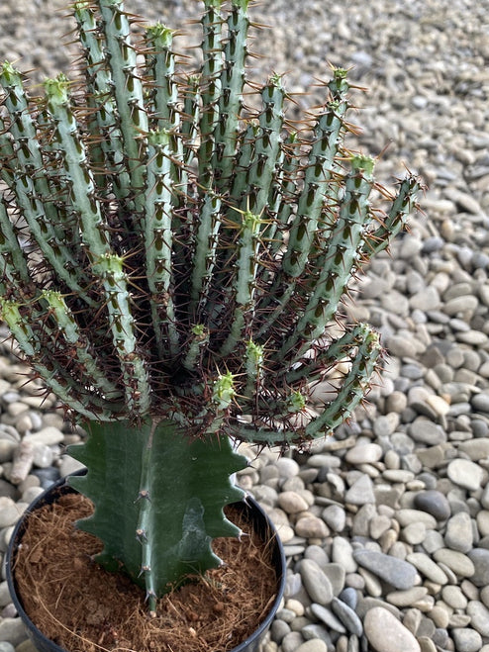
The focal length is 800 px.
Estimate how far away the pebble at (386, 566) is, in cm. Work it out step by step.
Edge pixels: (360, 548), (415, 585)
Real size ~ 3.7 cm
Apparent size = sqrt((415 - 360)**2 + (585 - 548)**2) = 66 px
Distance = focal length * real size / apparent size = 800 * 3.7 / 66 = 44.8 cm
